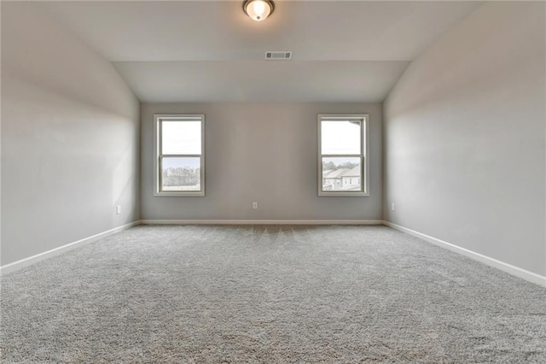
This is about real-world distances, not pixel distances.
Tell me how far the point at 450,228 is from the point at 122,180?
4589mm

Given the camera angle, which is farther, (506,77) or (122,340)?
(506,77)

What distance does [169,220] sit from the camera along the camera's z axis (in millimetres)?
4297

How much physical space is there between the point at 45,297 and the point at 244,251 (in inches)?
63.7

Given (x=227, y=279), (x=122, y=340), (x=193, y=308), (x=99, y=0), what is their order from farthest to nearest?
(x=99, y=0)
(x=227, y=279)
(x=193, y=308)
(x=122, y=340)

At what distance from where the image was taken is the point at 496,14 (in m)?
2.14

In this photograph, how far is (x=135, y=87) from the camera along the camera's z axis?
393 centimetres

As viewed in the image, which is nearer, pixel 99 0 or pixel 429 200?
pixel 99 0

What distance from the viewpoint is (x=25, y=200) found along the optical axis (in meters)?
2.22

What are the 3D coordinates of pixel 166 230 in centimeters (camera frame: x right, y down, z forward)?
(-170, 77, 378)

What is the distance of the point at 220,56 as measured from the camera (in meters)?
3.33

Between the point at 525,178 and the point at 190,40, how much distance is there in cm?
373

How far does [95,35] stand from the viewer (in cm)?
285

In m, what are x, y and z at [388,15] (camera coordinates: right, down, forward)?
(1.28, -1.84, 2.62)

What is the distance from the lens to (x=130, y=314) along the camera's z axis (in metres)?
1.38

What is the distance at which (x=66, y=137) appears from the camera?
269cm

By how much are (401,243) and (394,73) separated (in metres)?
2.58

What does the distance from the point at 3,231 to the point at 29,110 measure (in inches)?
44.7

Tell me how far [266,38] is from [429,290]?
314 cm

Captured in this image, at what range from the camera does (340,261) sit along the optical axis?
2.32m

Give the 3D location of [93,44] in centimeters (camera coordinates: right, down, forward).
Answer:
(-228, -175, 299)

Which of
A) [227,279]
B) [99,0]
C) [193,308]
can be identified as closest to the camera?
[193,308]

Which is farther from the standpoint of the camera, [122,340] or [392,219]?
[392,219]
